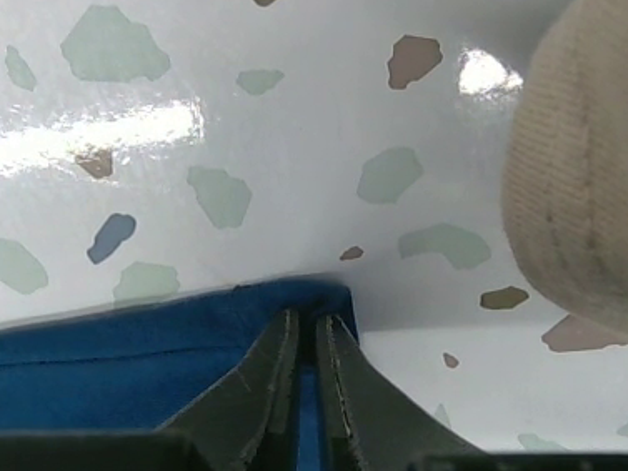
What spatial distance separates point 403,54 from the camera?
0.390ft

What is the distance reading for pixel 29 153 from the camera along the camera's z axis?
0.13 m

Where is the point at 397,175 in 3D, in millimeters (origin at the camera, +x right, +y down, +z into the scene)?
(17, -12, 132)

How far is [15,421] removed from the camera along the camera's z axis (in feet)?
0.56

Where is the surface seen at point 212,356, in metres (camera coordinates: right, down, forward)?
(-0.025, 0.029, 0.158)

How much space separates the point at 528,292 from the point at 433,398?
0.04m

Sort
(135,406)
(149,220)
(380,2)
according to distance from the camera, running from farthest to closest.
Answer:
(135,406) > (149,220) > (380,2)

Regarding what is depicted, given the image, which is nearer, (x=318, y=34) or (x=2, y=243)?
(x=318, y=34)

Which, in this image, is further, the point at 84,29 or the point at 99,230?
the point at 99,230

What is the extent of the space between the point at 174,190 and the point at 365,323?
0.05 meters

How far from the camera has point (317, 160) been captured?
0.13 m

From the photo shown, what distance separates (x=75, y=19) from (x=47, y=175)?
0.112ft

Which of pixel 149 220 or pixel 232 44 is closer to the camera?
pixel 232 44

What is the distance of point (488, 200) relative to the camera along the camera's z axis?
133 millimetres

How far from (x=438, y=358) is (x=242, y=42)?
8.5 cm

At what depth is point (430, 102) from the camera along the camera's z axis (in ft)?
0.40

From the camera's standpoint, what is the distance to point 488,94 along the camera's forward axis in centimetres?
12.2

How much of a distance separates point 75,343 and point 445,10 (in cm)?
11.3

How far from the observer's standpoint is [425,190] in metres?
0.13

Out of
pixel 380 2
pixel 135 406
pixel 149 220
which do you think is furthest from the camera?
pixel 135 406

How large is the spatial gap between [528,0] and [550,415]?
10.2cm

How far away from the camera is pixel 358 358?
0.11m

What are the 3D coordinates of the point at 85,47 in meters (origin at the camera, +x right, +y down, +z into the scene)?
(-0.043, -0.035, 0.122)
